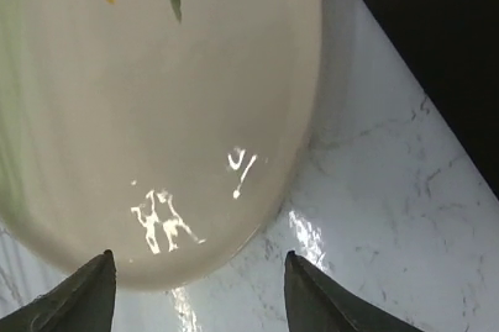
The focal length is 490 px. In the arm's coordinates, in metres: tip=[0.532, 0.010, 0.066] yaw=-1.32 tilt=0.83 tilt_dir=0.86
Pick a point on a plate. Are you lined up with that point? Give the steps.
Plate: pixel (129, 43)
Going straight down, the gripper lands at: (265, 228)
Offset right in the picture ~ -0.062 m
Offset up in the picture ~ 0.073 m
Picture right, in the arm's axes = (cos(yaw), sin(yaw)) = (cos(-1.32), sin(-1.32)) = (0.248, -0.969)
Picture up, in the arm's axes = (-sin(yaw), cos(yaw)) = (0.969, 0.248)
Move = offset right * picture right + offset up * picture up = -0.062 * (0.248, -0.969) + 0.073 * (0.969, 0.248) = (0.055, 0.078) m
New position = tip + move = (0.532, 0.010) + (0.055, 0.078) = (0.587, 0.088) m
Length of the move = sqrt(0.055**2 + 0.078**2) = 0.095 m
Lined up (within 0.02 m)? 0.095 >= 0.02, so no
